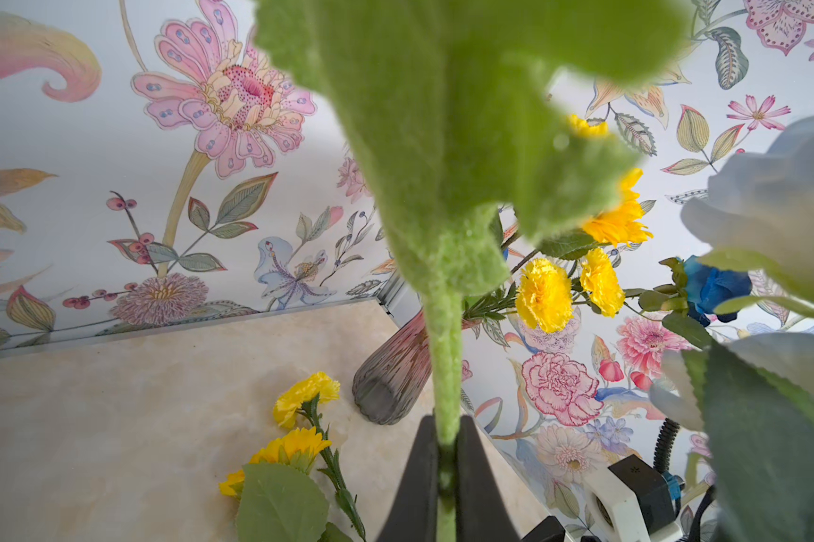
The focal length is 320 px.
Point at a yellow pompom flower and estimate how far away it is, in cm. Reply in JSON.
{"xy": [542, 300], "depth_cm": 31.3}
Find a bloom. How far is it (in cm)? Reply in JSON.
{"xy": [561, 388], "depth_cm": 66.0}
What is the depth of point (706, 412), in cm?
7.8
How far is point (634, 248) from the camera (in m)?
0.61
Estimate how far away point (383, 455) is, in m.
0.45
